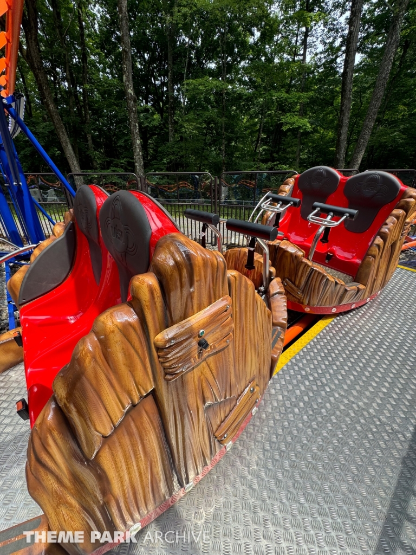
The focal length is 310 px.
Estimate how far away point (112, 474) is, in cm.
113.9
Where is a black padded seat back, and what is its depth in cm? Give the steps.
Pixel: (126, 236)
Edge pixels: (119, 191), (125, 301)
Size in the image = sqrt((125 - 119)**2 + (301 - 191)**2) = 110 px
Real size ~ 53.5 cm
Depth = focal length * real size / size in the image = 310 * 53.5 / 110 = 150.8 cm
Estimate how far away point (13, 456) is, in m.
1.722
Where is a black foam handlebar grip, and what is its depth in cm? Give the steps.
Pixel: (252, 229)
Edge pixels: (226, 223), (277, 235)
Size in the image = sqrt((277 - 226)**2 + (235 - 223)**2) = 52 px
Real size ~ 28.0 cm
Depth = focal length * real size / size in the image = 310 * 28.0 / 52 = 166.9 cm
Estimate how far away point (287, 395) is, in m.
1.991
